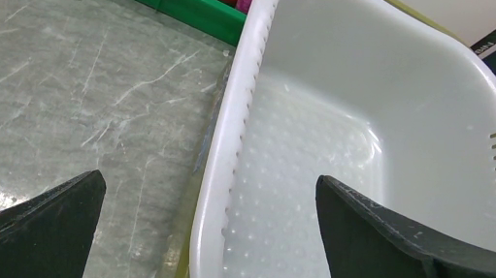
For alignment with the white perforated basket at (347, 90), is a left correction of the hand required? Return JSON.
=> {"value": false}
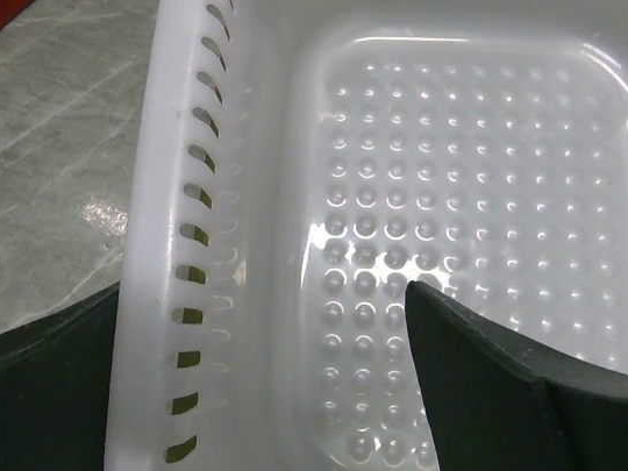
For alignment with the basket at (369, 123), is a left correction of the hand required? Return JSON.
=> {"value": false}
